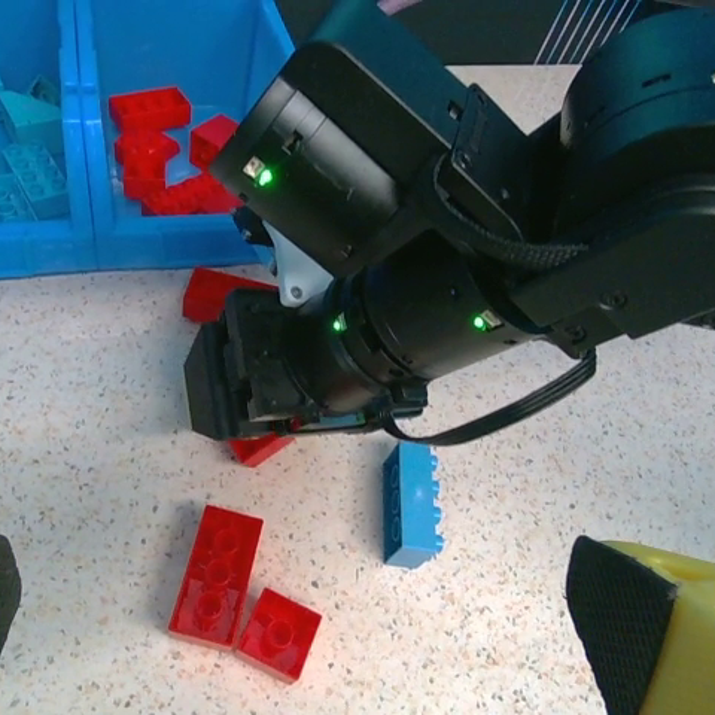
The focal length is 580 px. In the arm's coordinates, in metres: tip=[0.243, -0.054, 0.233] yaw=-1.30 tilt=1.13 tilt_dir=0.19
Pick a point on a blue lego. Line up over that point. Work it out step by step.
Blue lego: pixel (410, 504)
Spot straight below the gripper: (208, 714)
Error right in the image ≈ 0.098 m
Error up in the image ≈ 0.098 m
Image right, in the arm's axes = (cos(yaw), sin(yaw)) = (cos(-1.30), sin(-1.30)) = (0.267, -0.964)
Image up, in the arm's axes = (-sin(yaw), cos(yaw)) = (0.964, 0.267)
Move = error right × image right + error up × image up = 0.098 × (0.267, -0.964) + 0.098 × (0.964, 0.267) = (0.121, -0.068) m
New position = tip + move = (0.243, -0.054) + (0.121, -0.068) = (0.364, -0.122) m
Distance to move = √(0.121² + (-0.068)²) = 0.139 m
Lined up before moving (within 0.02 m)? 0.139 ≥ 0.02, so no
